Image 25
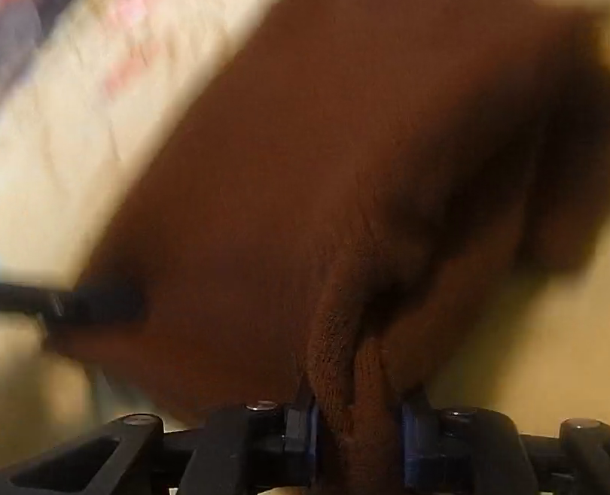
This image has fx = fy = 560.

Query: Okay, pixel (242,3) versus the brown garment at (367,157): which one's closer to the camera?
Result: the brown garment at (367,157)
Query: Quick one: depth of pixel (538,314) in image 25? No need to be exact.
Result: 0.16 m
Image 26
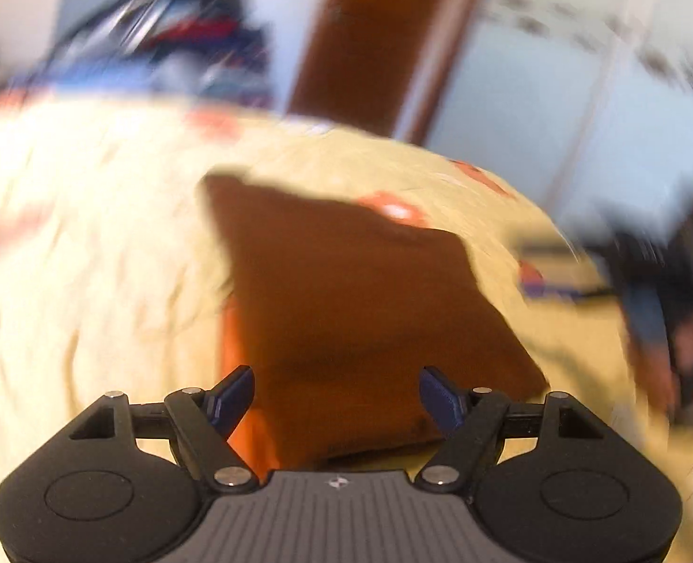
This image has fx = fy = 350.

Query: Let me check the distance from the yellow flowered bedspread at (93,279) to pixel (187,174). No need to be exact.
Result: 0.20 m
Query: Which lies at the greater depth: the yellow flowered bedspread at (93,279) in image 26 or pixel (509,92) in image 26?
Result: pixel (509,92) in image 26
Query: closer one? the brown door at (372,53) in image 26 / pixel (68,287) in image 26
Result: pixel (68,287) in image 26
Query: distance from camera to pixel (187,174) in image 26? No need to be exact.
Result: 0.37 m
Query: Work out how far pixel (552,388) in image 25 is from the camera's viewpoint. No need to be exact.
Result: 0.15 m
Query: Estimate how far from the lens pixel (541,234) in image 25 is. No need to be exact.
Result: 0.17 m
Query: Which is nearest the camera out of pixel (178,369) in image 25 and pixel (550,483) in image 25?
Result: pixel (550,483) in image 25
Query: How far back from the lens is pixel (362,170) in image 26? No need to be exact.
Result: 0.55 m
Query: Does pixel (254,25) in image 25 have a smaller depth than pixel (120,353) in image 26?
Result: no
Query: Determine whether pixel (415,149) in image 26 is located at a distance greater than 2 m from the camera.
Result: no
